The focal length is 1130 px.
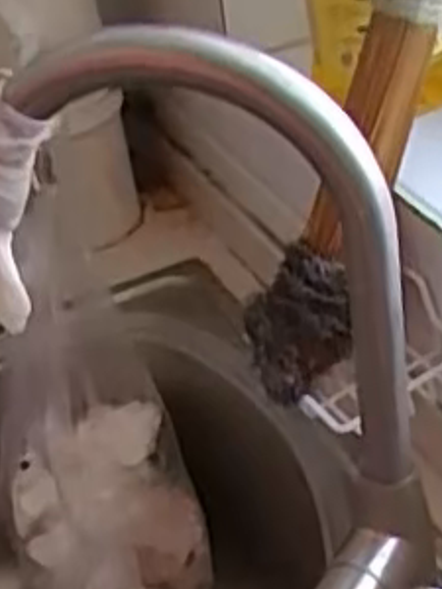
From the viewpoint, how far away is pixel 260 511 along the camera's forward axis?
35.61 inches

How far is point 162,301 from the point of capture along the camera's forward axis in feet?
3.048

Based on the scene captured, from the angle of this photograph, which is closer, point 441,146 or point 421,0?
point 421,0

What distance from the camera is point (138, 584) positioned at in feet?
2.668

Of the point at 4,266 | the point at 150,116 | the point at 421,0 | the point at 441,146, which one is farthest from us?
the point at 150,116

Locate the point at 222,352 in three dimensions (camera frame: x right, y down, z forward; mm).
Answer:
(2, 44, 858)

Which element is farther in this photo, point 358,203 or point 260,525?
point 260,525

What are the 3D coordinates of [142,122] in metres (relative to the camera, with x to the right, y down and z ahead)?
(-0.070, -0.154, 1.017)

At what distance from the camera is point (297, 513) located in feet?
2.892

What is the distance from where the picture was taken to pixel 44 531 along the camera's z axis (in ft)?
2.851

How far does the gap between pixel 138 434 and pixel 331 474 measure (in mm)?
234

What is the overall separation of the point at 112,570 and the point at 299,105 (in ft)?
1.548

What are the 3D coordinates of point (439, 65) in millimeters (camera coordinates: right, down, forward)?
(150, -158, 766)

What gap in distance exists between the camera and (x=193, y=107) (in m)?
0.913

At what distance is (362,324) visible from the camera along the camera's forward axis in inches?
20.19

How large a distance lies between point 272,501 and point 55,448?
17.4 cm

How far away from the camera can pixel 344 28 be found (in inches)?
28.27

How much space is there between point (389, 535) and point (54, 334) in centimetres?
38.8

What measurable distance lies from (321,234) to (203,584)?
0.355 metres

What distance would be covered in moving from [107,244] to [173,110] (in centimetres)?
14.1

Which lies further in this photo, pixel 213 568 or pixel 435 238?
pixel 213 568

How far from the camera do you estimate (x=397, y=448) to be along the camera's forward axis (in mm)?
545

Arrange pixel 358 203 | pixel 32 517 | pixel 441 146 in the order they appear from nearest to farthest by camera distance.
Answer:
1. pixel 358 203
2. pixel 441 146
3. pixel 32 517
